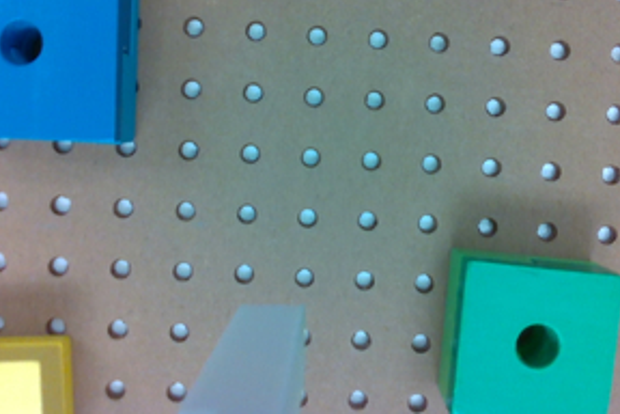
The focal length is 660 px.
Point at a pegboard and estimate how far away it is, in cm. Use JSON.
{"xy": [511, 59], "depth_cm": 27.6}
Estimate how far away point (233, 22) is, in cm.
27.2
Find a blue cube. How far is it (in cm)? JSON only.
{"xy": [65, 1], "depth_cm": 24.1}
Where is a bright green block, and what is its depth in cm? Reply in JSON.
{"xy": [530, 335], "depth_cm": 27.3}
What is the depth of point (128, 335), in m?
0.28
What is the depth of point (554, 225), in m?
0.28
